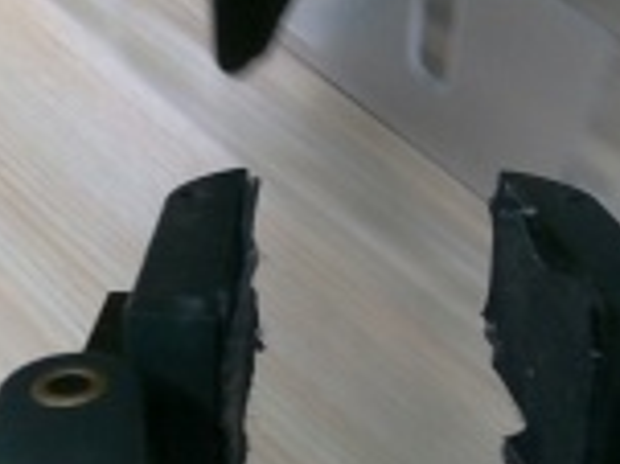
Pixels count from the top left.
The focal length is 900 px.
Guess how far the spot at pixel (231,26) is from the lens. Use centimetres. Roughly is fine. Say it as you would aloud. seventeen centimetres
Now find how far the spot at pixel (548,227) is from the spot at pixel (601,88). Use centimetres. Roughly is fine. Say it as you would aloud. seven centimetres
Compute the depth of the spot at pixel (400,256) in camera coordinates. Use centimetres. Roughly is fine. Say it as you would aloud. twenty centimetres
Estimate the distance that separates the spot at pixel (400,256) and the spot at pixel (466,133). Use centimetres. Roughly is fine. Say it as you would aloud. three centimetres
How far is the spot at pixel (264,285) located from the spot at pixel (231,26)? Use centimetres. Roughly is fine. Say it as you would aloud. six centimetres
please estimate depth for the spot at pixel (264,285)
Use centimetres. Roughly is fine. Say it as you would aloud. nineteen centimetres
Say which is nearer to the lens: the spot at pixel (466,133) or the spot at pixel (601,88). the spot at pixel (601,88)
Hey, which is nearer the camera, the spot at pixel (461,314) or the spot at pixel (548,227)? the spot at pixel (548,227)
